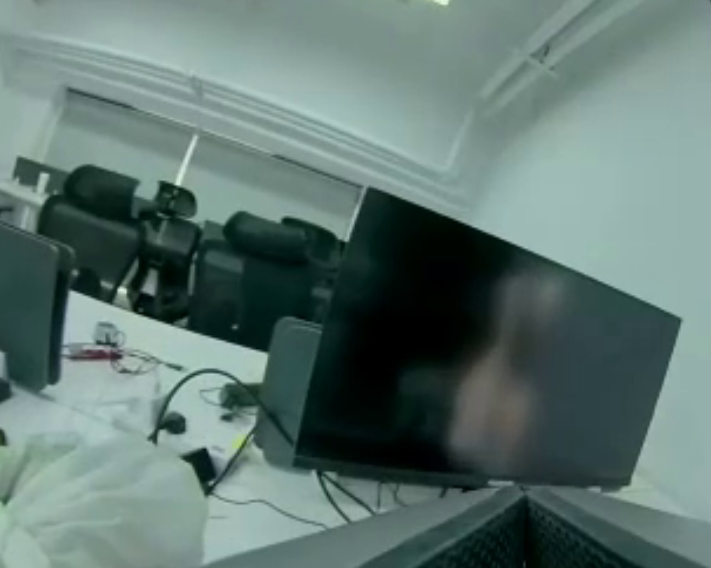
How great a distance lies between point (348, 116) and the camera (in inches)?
120.85

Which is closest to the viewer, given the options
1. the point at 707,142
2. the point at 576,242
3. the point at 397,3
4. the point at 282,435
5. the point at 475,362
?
the point at 475,362

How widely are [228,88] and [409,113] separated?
5.011 ft

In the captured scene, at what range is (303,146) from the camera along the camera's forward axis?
3443 mm

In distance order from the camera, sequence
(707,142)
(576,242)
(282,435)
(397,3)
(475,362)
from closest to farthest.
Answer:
1. (475,362)
2. (282,435)
3. (707,142)
4. (576,242)
5. (397,3)

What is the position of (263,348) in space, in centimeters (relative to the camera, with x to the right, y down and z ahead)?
(-42.2, 28.5, 170.3)

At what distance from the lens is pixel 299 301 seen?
1.71 meters

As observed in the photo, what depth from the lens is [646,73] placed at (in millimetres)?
1305

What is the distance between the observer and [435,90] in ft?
9.95

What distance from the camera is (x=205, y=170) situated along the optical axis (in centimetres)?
369.2

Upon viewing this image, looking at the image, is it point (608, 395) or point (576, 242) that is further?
point (576, 242)

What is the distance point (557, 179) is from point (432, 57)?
1.86 metres

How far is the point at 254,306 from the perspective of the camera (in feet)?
5.54

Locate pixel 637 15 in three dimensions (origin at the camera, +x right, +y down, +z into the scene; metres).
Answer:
(1.608, -1.894, 1.541)

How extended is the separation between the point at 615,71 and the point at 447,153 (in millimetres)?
1657

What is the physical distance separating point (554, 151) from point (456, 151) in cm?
109.6

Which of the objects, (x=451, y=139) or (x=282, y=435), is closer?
(x=282, y=435)

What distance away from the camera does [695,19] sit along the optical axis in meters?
0.99

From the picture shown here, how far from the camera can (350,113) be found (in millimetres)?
3068

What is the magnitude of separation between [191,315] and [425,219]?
1482mm

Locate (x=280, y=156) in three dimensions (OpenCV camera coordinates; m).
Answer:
(-0.769, -1.225, 3.615)

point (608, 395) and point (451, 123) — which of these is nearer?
point (608, 395)

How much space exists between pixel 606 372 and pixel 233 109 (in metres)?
3.63
